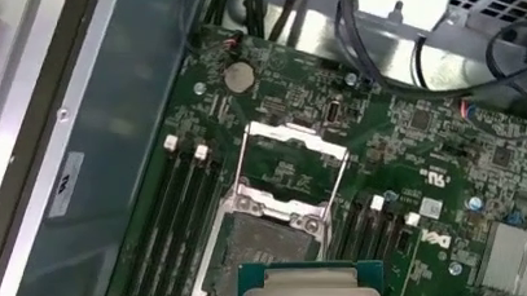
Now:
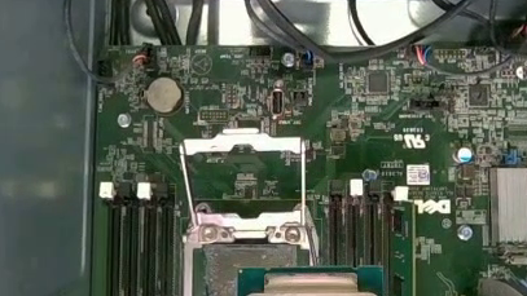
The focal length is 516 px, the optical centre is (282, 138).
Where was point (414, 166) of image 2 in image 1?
[430, 200]
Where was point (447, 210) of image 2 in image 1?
[446, 244]
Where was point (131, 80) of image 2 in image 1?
[215, 57]
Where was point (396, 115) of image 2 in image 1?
[428, 153]
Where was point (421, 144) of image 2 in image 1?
[441, 183]
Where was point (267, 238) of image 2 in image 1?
[289, 222]
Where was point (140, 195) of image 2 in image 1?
[197, 155]
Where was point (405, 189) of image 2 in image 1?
[417, 217]
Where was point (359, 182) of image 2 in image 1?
[380, 199]
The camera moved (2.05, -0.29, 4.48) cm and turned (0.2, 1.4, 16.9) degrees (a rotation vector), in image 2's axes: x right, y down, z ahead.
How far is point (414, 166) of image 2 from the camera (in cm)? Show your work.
In image 1: (430, 200)
Lens distortion: small
With the camera's turn undone = (430, 200) rotated by (-0.2, -1.4, -16.9) degrees = (428, 158)
Disparity in x = 428 − 414 = 14 px
Pixels from centre = 428 − 282 = 146 px
Depth = (focal length × move right − pixels from centre × move ahead) ÷ disparity = (516 × 2.05 − 146 × 4.48) ÷ 14 = (1057.8 − 654.08) ÷ 14 = 403.72 ÷ 14 = 28.8 cm
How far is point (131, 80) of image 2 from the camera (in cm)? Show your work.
In image 1: (215, 57)
Lens distortion: small
With the camera's turn undone = (215, 57) rotated by (-0.2, -1.4, -16.9) degrees = (182, 83)
Disparity in x = 182 − 131 = 51 px
Pixels from centre = 182 − 282 = -100 px
Depth = (focal length × move right − pixels from centre × move ahead) ÷ disparity = (516 × 2.05 − (-100) × 4.48) ÷ 51 = (1057.8 − (-448)) ÷ 51 = 1505.8 ÷ 51 = 29.5 cm
